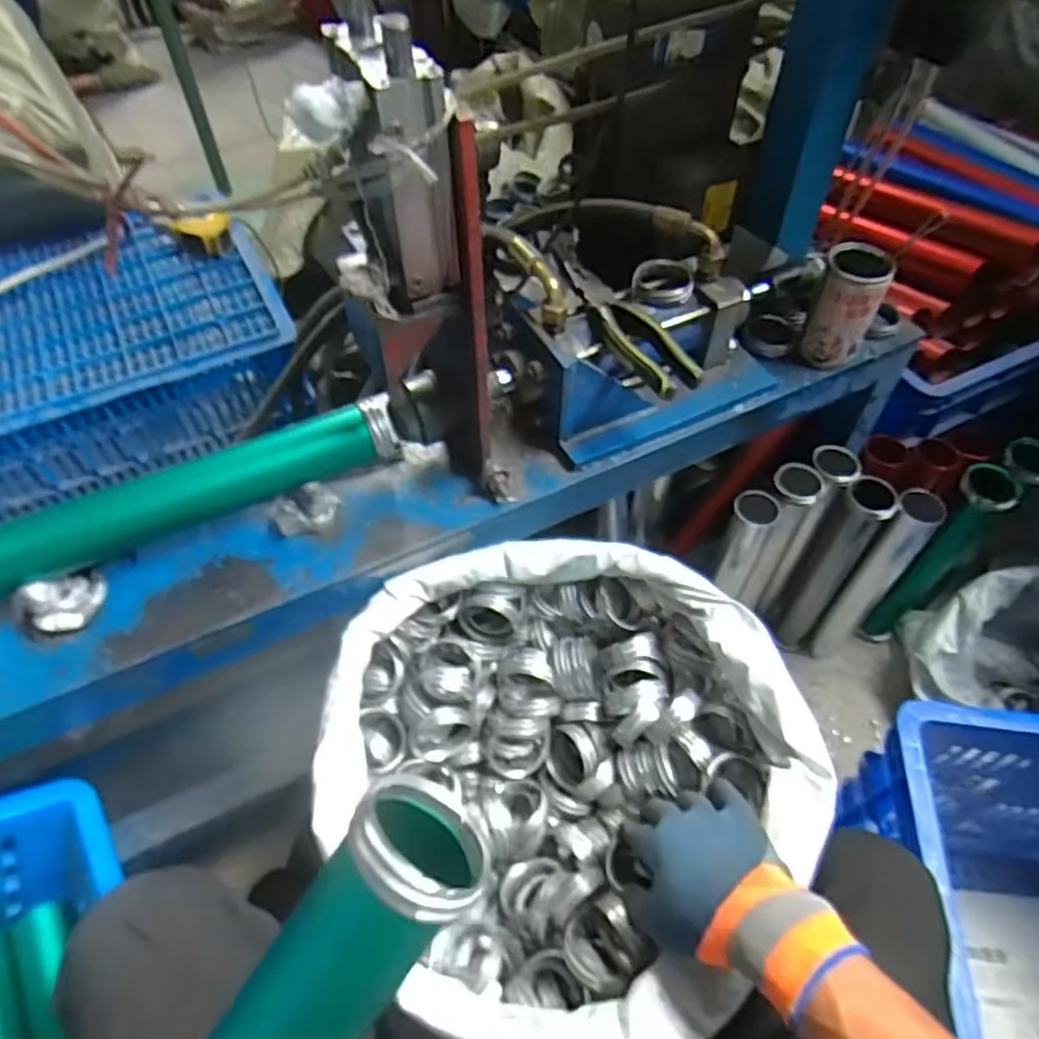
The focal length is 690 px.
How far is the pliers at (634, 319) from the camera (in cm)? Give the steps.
Edge pixels: (554, 251), (692, 387)
True span parallel to the image plane ≈ 18.2 cm
Span in the image = √((692 - 554)² + (387 - 251)²) = 194 px
Distance from the camera = focal length × true span / span in the image = 690 × 18.2 / 194 = 64.7 cm
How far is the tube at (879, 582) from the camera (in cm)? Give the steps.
Edge pixels: (931, 493), (823, 657)
True span parallel to the image plane ≈ 27.2 cm
Span in the image = √((931 - 823)² + (657 - 493)²) = 196 px
Distance from the camera = focal length × true span / span in the image = 690 × 27.2 / 196 = 95.8 cm
